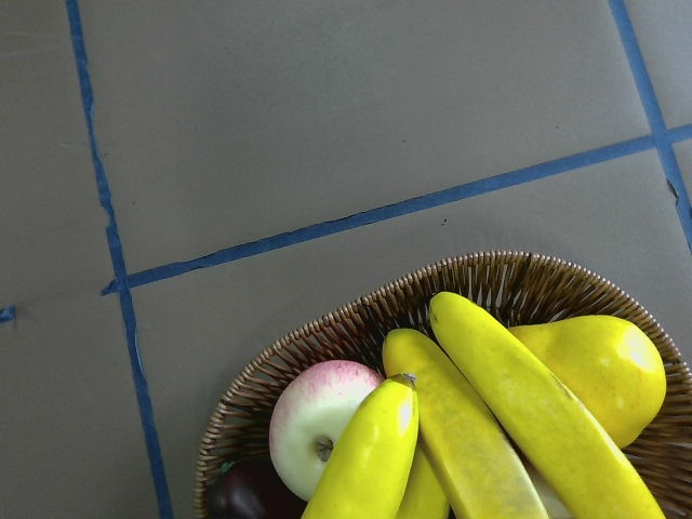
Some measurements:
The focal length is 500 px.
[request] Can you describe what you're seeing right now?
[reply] I see a brown wicker basket holding yellow bananas, a yellow pear, a pink and pale green apple and a dark item, on a grey surface marked with blue tape lines.
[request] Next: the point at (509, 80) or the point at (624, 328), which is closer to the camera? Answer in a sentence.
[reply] The point at (624, 328) is closer to the camera.
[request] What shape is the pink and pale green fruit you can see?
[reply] It is roundish, with a dimple where the stem would be.
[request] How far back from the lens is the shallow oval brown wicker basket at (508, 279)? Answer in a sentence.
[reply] The depth is 29.3 cm.
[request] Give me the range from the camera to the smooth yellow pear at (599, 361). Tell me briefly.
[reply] Depth: 22.7 cm.
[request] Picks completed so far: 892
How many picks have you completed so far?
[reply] 892 picks
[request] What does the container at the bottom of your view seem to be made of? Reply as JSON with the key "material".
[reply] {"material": "wicker"}
